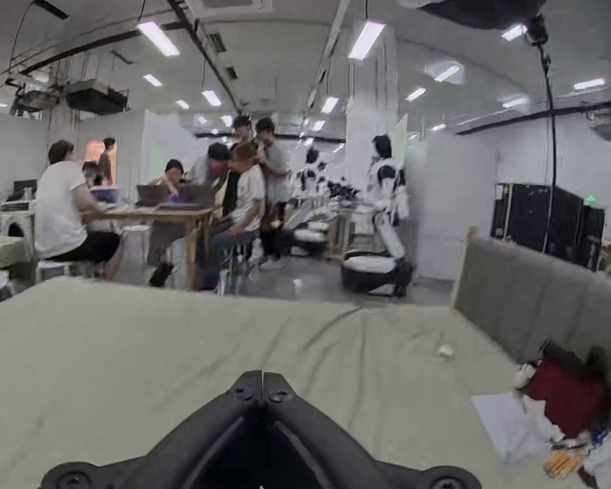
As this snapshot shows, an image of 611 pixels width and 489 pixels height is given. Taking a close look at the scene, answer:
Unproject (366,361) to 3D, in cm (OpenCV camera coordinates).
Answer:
(18.2, 32.7, 71.4)

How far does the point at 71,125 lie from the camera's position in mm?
4951

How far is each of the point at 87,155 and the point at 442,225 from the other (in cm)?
822.6

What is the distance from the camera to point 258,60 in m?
6.12

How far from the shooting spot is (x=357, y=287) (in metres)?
2.58

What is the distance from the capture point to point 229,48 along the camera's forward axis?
5.69 m

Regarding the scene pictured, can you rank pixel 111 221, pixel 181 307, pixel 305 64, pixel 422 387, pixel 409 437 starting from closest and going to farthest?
pixel 409 437
pixel 422 387
pixel 181 307
pixel 111 221
pixel 305 64

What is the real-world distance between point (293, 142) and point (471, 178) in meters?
5.85

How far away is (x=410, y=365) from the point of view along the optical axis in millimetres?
698

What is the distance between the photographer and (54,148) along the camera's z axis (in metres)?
1.26

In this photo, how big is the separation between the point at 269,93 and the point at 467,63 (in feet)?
19.10

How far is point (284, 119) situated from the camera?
762.3 centimetres

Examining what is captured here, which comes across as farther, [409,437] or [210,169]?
[210,169]

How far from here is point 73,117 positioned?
4.96 metres

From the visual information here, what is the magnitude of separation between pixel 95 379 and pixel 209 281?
1803 mm

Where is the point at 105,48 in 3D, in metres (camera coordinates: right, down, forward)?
(-4.793, -5.134, 4.334)

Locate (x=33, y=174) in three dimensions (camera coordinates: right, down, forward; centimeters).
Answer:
(-686.8, -195.0, 435.2)

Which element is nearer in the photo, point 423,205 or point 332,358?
point 332,358

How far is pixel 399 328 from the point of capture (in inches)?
36.60

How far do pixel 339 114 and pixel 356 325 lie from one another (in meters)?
7.15

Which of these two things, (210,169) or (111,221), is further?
(210,169)

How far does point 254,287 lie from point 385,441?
2.20m

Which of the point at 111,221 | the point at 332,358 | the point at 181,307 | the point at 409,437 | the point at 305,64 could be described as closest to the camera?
the point at 409,437
